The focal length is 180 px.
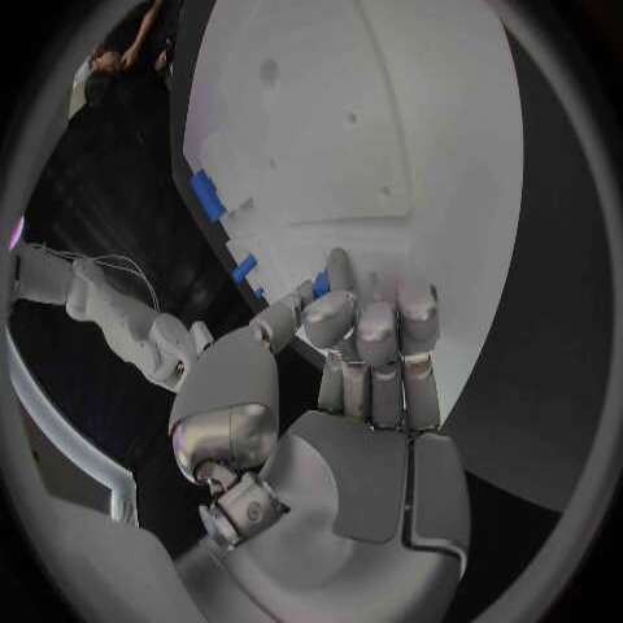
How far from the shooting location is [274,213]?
15.8 centimetres

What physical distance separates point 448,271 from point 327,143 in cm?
8.4

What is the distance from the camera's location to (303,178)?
0.101m

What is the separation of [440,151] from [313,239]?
10.5 centimetres

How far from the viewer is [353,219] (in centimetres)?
10.3

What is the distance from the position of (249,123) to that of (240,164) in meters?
0.048

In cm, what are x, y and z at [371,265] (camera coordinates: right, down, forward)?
(3.7, -2.3, 10.8)

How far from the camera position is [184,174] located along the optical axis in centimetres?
30.7

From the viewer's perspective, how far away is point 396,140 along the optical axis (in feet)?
0.179

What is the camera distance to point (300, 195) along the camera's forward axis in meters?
0.113

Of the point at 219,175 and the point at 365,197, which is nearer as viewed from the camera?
the point at 365,197

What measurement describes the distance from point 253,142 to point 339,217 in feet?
0.281

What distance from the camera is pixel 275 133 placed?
0.090m

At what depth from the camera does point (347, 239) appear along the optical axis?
115mm

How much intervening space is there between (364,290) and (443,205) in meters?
0.073

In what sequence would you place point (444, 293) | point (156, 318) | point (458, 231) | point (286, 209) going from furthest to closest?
point (156, 318) → point (286, 209) → point (444, 293) → point (458, 231)

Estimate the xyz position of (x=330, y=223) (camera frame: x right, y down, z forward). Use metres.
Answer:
(0.012, -0.050, 0.119)

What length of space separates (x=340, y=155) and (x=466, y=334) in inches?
4.55

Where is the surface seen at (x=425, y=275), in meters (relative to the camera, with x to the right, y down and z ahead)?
(0.066, -0.017, 0.092)

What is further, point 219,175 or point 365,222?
point 219,175

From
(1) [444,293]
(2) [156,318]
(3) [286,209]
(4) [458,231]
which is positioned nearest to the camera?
(4) [458,231]

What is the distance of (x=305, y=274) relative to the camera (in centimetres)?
18.3
